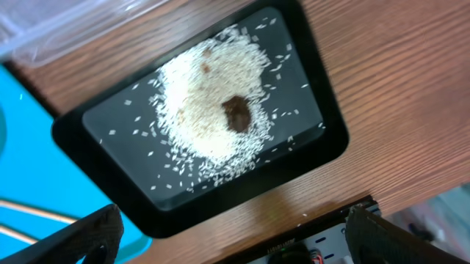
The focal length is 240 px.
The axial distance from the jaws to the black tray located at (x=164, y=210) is 181 mm.
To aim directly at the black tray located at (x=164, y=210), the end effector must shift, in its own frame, down.
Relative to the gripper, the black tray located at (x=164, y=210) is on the left.
